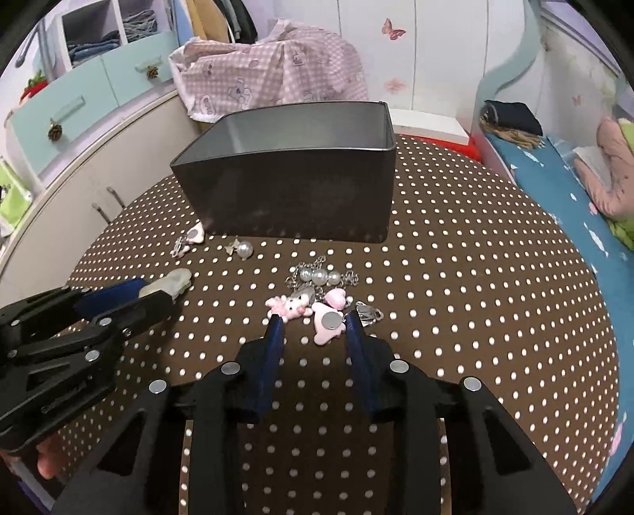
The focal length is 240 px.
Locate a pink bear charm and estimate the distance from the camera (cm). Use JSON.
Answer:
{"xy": [289, 309], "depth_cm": 13.1}

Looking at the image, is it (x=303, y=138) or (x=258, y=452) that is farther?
(x=303, y=138)

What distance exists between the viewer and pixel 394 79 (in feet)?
3.36

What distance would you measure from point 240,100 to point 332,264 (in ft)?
2.51

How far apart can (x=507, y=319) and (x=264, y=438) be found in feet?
0.50

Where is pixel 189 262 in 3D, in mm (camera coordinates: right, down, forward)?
(-96, -2, 174)

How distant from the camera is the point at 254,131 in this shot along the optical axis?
0.656ft

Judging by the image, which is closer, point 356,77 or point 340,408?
point 340,408

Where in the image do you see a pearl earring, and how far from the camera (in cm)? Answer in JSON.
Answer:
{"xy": [244, 249], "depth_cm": 16.2}

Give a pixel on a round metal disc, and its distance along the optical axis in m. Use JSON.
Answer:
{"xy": [327, 327], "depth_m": 0.125}

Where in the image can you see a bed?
(555, 190)

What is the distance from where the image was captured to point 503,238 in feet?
0.49

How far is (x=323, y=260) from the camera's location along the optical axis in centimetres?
15.7

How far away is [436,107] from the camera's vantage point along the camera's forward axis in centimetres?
107.6

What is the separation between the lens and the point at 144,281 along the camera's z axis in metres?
0.15

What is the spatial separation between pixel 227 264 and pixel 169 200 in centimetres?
14.5

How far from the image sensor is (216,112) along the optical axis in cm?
69.8

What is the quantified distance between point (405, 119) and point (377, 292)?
125.7 centimetres

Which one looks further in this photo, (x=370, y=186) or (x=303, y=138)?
(x=303, y=138)

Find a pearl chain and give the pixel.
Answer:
(319, 275)

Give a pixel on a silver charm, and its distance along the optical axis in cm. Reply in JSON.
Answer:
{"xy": [369, 315], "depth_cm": 12.9}

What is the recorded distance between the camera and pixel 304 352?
123 mm

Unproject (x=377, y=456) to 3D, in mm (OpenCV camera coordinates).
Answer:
(30, 90, 85)
